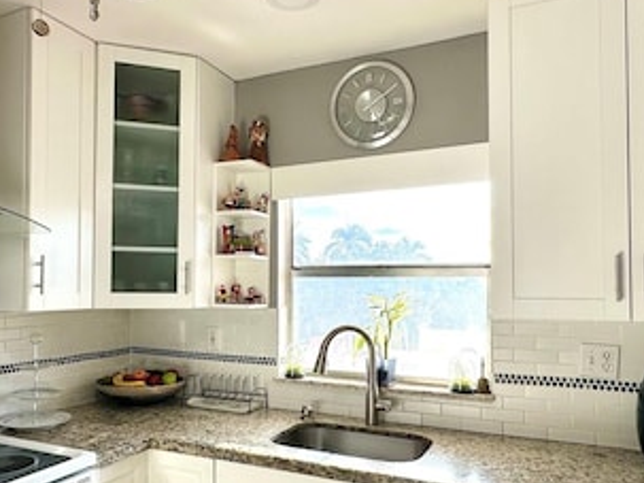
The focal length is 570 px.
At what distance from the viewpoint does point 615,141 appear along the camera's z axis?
5.96 feet

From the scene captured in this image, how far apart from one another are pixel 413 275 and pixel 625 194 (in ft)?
3.01

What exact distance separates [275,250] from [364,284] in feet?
1.46

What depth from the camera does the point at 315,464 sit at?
179 cm

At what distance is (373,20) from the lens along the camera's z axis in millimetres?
2205

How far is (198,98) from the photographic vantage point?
2.50m

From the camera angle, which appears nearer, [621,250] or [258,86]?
[621,250]

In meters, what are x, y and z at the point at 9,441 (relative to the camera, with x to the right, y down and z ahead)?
(-1.09, 0.70, 1.86)

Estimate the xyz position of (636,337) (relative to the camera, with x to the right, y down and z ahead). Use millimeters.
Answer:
(1059, 335, 2042)

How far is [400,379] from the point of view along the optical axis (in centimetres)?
244

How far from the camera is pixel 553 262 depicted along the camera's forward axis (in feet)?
6.15

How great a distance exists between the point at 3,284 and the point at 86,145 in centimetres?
63

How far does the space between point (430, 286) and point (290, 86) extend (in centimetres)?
111

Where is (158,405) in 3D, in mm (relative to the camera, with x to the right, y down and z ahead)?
(-766, 765, 2549)

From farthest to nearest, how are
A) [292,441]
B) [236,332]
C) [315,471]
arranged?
[236,332] > [292,441] > [315,471]

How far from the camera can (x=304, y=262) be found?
8.86ft

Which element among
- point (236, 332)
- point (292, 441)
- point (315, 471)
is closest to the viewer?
point (315, 471)

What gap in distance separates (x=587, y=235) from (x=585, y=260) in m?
0.08

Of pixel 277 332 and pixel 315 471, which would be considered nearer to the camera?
pixel 315 471

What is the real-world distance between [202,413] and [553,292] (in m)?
1.49

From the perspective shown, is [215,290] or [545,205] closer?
[545,205]

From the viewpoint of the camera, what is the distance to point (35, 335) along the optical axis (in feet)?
7.76

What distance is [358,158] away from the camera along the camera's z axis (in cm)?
253
